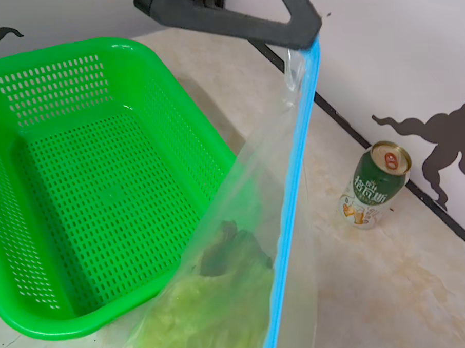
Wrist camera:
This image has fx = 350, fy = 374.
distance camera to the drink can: 42.5 centimeters
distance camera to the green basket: 49.9 centimeters
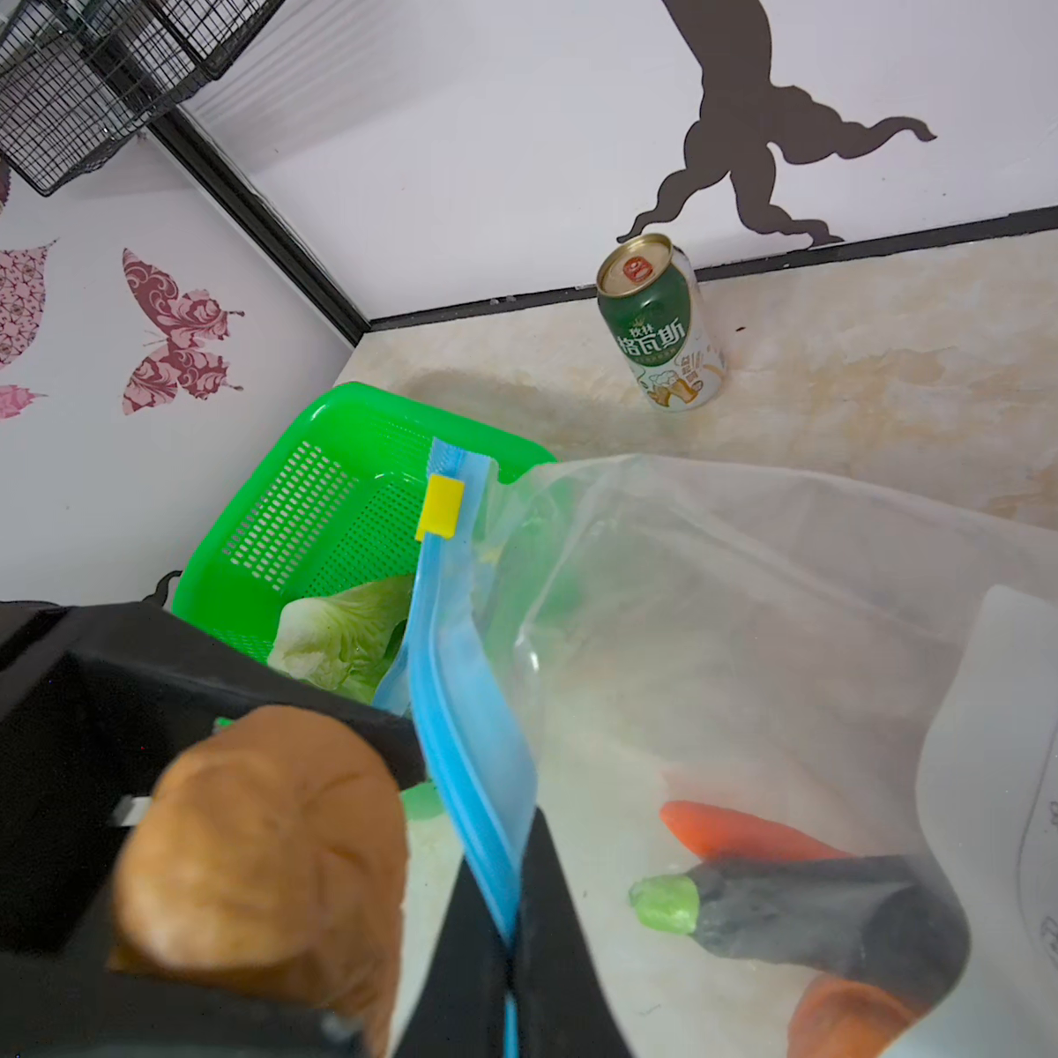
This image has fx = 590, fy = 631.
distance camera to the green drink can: 38.2 centimeters
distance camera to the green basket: 62.2 centimeters
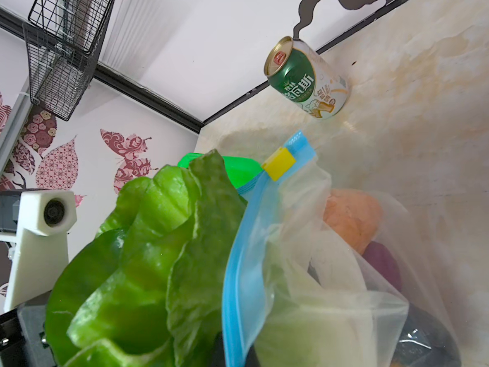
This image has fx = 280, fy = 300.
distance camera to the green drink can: 35.2 centimeters
